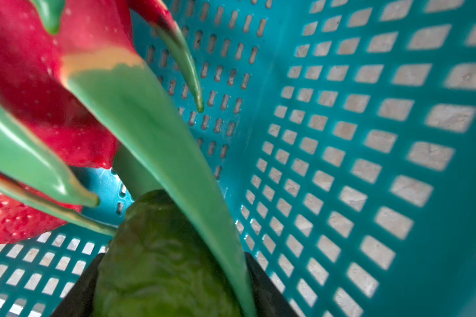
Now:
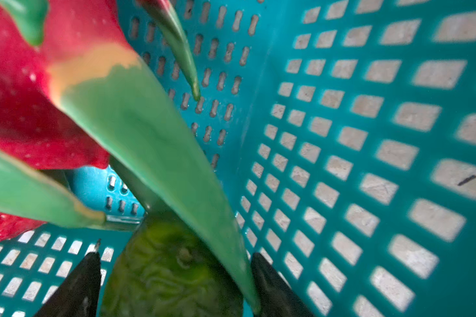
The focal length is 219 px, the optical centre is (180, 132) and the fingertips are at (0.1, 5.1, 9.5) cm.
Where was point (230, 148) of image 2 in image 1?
[232, 159]
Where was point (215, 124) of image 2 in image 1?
[219, 140]
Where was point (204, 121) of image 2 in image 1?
[209, 136]
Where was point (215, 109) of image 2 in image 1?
[219, 126]
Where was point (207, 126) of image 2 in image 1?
[211, 141]
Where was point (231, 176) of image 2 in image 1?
[232, 185]
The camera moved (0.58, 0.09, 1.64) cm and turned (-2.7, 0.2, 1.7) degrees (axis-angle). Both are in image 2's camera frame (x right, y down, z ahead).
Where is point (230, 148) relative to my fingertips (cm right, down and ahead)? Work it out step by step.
In image 1: (232, 159)
Lens distortion: small
Corrected for the turn = (232, 159) rotated by (2.7, -0.2, -1.7) degrees = (232, 147)
Disparity in x = 232 − 230 = 2 px, too small to triangulate
Depth by eye ≈ 15.8 cm
Right of the camera = (x − centre x) × depth ÷ focal length = (230 − 180) × 15.8 ÷ 219 = 3.6 cm
Down from the camera = (y − centre y) × depth ÷ focal length = (148 − 132) × 15.8 ÷ 219 = 1.2 cm
From the fingertips = (right, down, depth) − fingertips = (3.6, 1.2, 15.8) − (0.1, 5.1, 9.5) = (3.5, -3.9, 6.3) cm
Is that point where the fingertips would close? no
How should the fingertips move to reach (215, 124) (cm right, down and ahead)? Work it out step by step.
In image 1: (219, 140)
Lens distortion: small
Corrected for the turn = (219, 140) rotated by (2.7, -0.2, -1.7) degrees = (218, 129)
Disparity in y = 129 − 124 = 5 px, too small to triangulate
Depth by eye ≈ 15.3 cm
Right of the camera = (x − centre x) × depth ÷ focal length = (215 − 180) × 15.3 ÷ 219 = 2.4 cm
Down from the camera = (y − centre y) × depth ÷ focal length = (124 − 132) × 15.3 ÷ 219 = -0.6 cm
From the fingertips = (right, down, depth) − fingertips = (2.4, -0.6, 15.3) − (0.1, 5.1, 9.5) = (2.3, -5.7, 5.8) cm
Is that point where the fingertips would close? no
